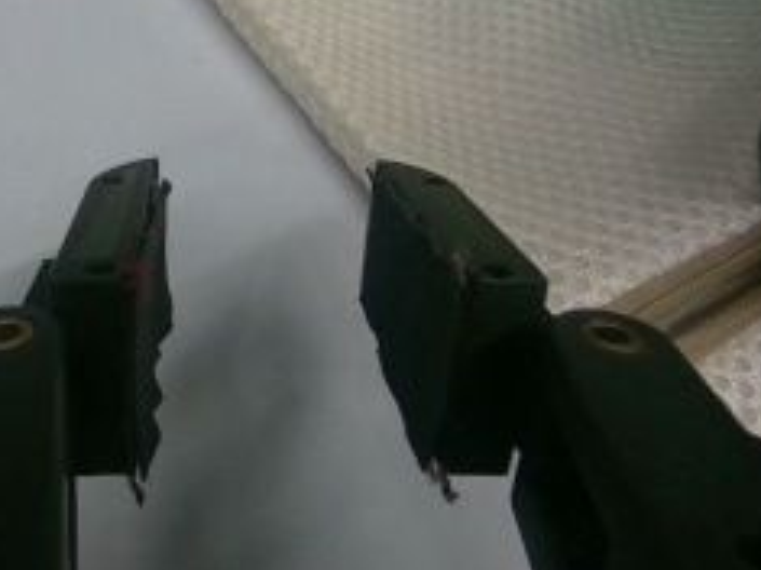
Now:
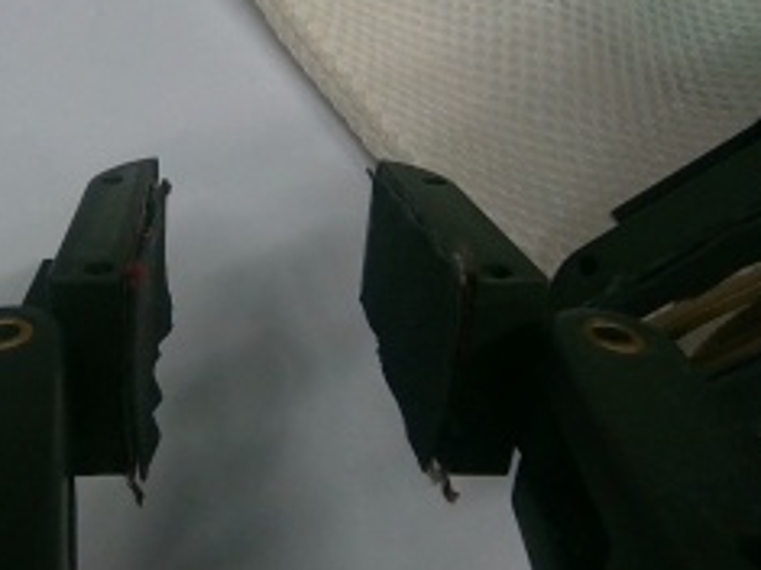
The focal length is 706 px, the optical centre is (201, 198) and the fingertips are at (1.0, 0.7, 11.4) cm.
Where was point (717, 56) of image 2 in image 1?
[688, 14]
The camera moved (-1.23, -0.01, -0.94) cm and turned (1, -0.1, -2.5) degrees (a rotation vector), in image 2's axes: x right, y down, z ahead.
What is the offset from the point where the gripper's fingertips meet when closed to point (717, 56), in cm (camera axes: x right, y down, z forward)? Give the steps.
Same point in image 1: (688, 14)
Lens distortion: small
Corrected for the turn = (688, 14) rotated by (-1, 0.1, 2.5) degrees = (695, 48)
Disparity in x = 695 − 717 = -22 px
Pixels from centre = 695 − 201 = 494 px
Depth = (focal length × move right − pixels from centre × move ahead) ÷ disparity = (706 × (-1.23) − 494 × (-0.94)) ÷ (-22) = (-868.38 − (-464.36)) ÷ (-22) = -404.02 ÷ (-22) = 18.4 cm
Right of the camera ≈ 13.6 cm
Down from the camera ≈ -3.7 cm
From the fingertips = (right, down, depth) − fingertips = (13.6, -3.7, 18.4) − (1.0, 0.7, 11.4) = (12.6, -4.4, 7.0) cm
If I closed now, would that point be between the fingertips? no
